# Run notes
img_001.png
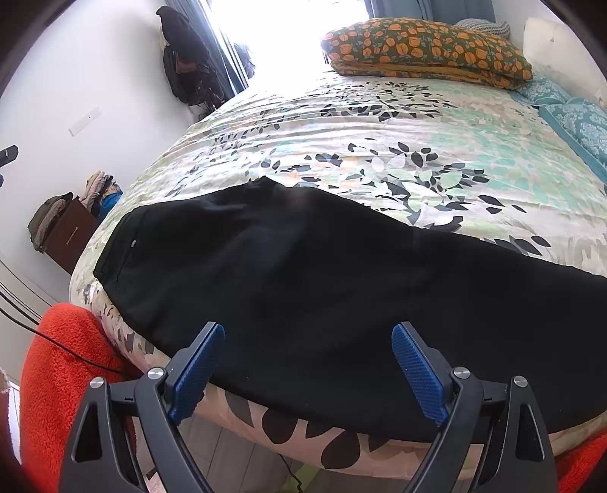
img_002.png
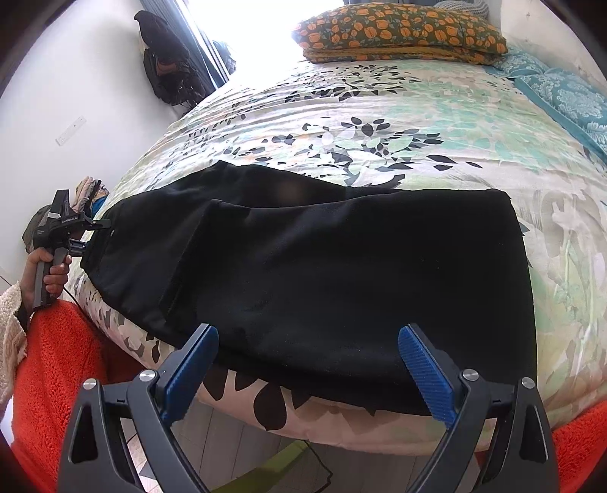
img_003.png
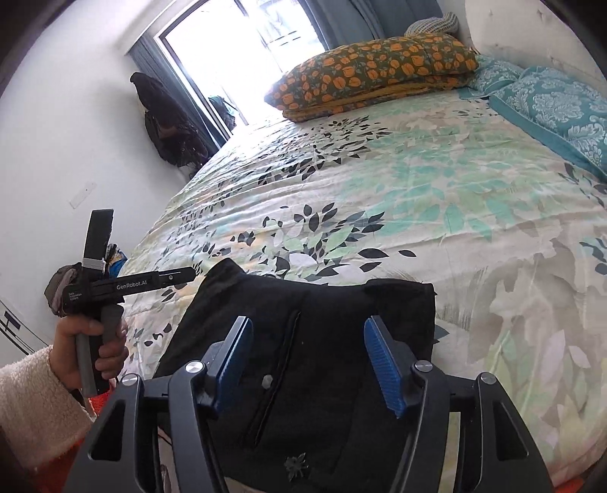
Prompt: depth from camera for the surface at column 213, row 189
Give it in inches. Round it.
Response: 30

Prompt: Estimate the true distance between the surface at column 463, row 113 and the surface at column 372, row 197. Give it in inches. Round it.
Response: 19

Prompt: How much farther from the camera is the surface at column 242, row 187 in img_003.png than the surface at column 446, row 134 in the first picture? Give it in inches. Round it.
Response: 11

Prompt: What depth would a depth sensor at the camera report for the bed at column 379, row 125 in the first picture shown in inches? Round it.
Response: 16

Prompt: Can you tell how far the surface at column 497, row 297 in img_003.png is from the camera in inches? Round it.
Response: 7

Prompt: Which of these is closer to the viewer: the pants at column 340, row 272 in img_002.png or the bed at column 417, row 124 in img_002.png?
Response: pants

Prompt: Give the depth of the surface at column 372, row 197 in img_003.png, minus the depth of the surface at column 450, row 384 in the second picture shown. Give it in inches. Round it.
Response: 12

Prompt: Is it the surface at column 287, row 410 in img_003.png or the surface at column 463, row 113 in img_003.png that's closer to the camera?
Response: surface at column 287, row 410 in img_003.png

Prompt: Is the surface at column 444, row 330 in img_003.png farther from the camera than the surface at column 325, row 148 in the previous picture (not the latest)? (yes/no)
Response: no

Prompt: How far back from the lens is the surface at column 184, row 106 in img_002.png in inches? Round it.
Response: 80

